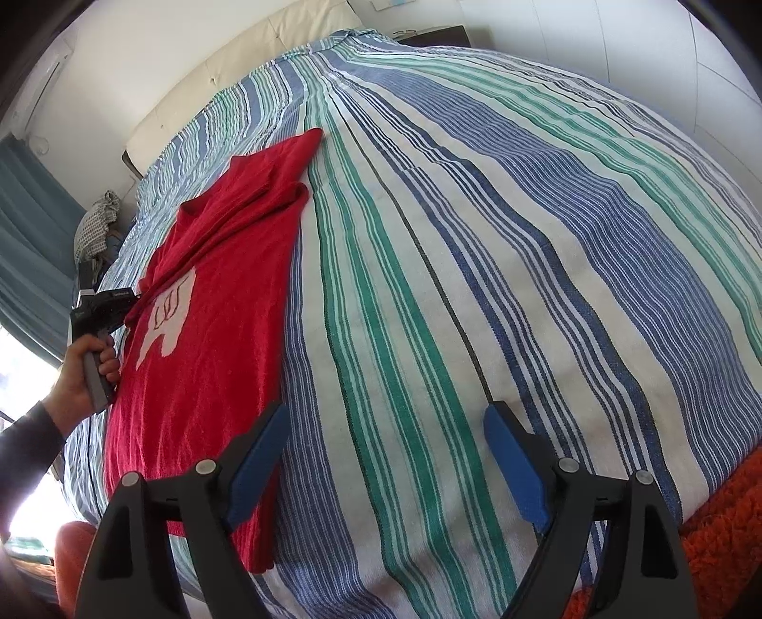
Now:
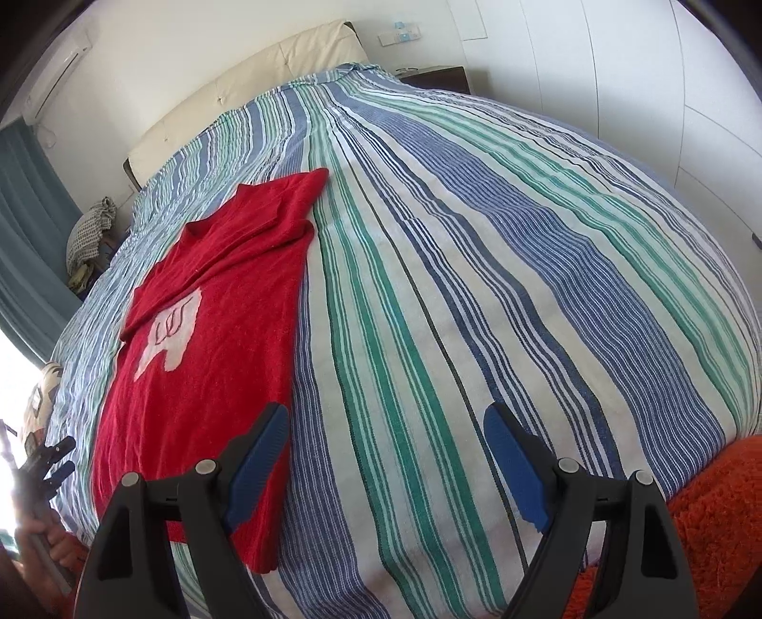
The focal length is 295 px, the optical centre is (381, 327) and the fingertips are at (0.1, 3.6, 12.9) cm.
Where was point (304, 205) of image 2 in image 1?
[296, 167]
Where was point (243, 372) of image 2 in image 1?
[232, 352]
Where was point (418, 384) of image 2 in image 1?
[426, 359]
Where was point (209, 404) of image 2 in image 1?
[201, 389]
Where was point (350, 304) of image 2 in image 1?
[346, 267]
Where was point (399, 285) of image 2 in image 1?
[399, 242]
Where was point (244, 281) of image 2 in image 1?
[234, 254]
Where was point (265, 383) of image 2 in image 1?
[254, 363]
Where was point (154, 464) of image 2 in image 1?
[153, 458]
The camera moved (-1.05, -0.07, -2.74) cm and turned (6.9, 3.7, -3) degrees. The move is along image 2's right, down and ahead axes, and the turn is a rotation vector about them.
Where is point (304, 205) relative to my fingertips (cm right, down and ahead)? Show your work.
Same point in image 1: (296, 167)
Lens distortion: too large to triangulate
Depth by eye ≈ 30.9 cm
Right of the camera ≈ -8.9 cm
Down from the camera ≈ -14.0 cm
From the fingertips = (right, down, depth) - fingertips = (-8.9, -14.0, 30.9) - (0.1, 3.6, 12.9) = (-9.0, -17.6, 18.0) cm
Between the fingers? no
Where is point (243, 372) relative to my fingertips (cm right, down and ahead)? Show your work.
Same point in image 1: (232, 352)
Lens distortion: small
Without the rotation = (232, 352) rotated by (-6.9, -3.7, 3) degrees = (202, 381)
Disparity in x = 202 - 243 = -41 px
Pixels from centre = 202 - 381 = -179 px
Depth = (focal length * move right - pixels from centre * move ahead) / disparity = (295 * (-1.05) - (-179) * (-2.74)) / (-41) = (-309.75 - 490.46) / (-41) = -800.21 / (-41) = 19.5 cm
Right of the camera ≈ -10.0 cm
Down from the camera ≈ 3.2 cm
From the fingertips = (right, down, depth) - fingertips = (-10.0, 3.2, 19.5) - (0.1, 3.6, 12.9) = (-10.1, -0.4, 6.6) cm
Between the fingers? no
